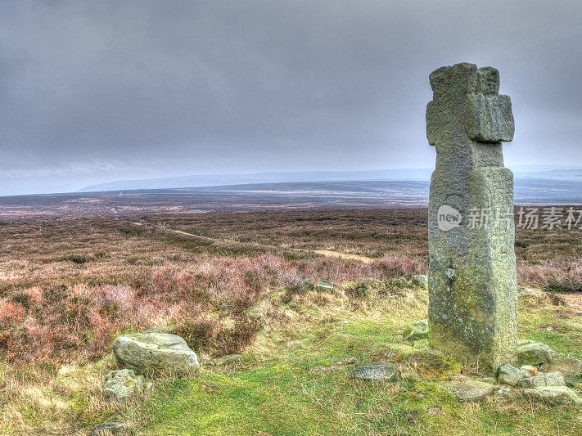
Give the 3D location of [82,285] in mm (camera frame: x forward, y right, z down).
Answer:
(10945, -6310, 2033)

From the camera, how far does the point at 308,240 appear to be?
2640cm

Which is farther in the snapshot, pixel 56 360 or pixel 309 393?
pixel 56 360

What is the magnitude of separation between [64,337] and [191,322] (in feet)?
8.45

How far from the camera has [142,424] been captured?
372 centimetres

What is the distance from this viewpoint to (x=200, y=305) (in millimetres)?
8713

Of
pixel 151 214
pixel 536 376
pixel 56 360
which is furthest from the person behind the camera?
pixel 151 214

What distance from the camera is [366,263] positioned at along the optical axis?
15113mm

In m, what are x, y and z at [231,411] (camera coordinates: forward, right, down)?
(3.88, -0.64, 2.08)

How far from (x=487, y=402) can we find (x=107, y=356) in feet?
18.0

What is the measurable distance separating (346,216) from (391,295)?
36541 millimetres

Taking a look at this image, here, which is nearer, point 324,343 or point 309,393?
point 309,393

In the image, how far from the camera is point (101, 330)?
23.8ft

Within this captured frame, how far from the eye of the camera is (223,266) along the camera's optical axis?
44.7ft

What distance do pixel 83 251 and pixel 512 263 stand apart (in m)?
22.4

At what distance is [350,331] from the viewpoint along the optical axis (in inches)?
265

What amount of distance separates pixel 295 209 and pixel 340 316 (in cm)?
5647

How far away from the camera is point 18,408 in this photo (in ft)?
13.3

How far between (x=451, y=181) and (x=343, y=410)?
3184 millimetres

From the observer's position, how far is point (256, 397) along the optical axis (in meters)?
4.15

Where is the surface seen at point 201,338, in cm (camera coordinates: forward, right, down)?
(640, -158, 213)

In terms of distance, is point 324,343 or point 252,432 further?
point 324,343

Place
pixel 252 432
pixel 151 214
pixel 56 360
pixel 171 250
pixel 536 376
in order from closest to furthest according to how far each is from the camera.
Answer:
1. pixel 252 432
2. pixel 536 376
3. pixel 56 360
4. pixel 171 250
5. pixel 151 214
